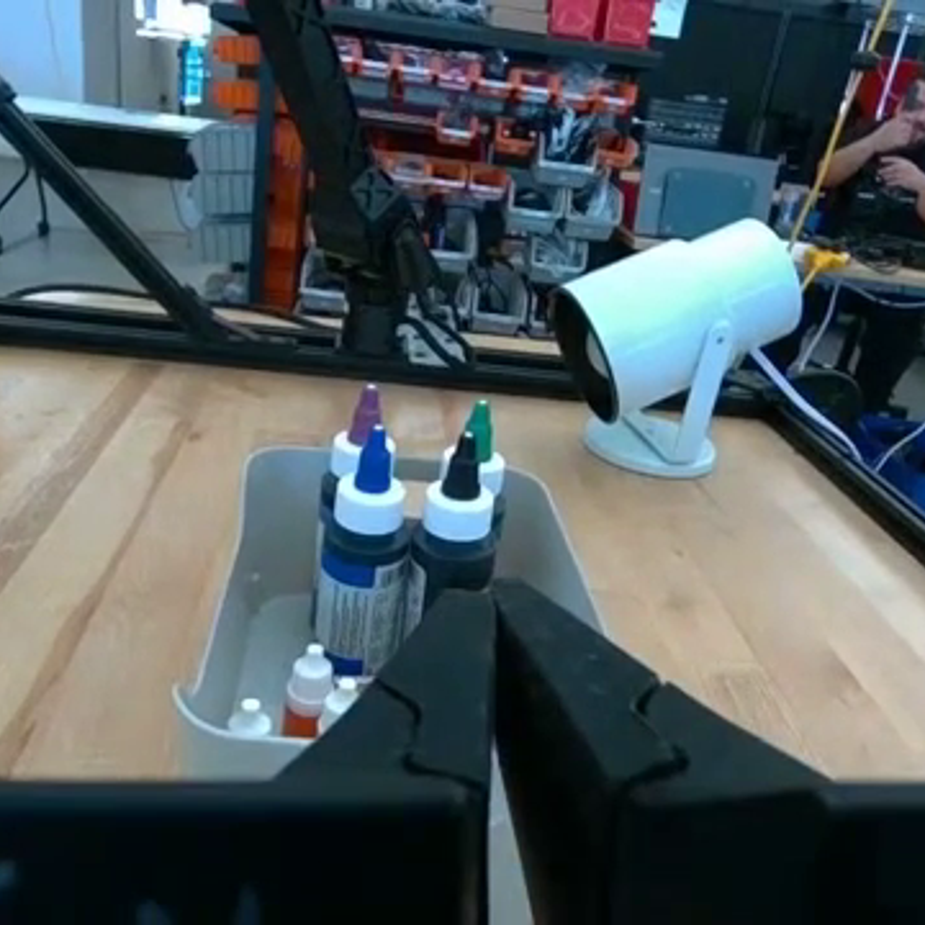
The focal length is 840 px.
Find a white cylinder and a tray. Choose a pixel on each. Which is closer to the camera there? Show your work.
White cylinder: pixel (635, 312), depth ≈ 56.5 cm
Tray: pixel (263, 615), depth ≈ 40.4 cm
Comparison: 40.4 < 56.5
Closer to the camera: tray
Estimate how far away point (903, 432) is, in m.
2.654
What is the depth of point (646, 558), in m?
0.504
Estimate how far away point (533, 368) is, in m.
0.765
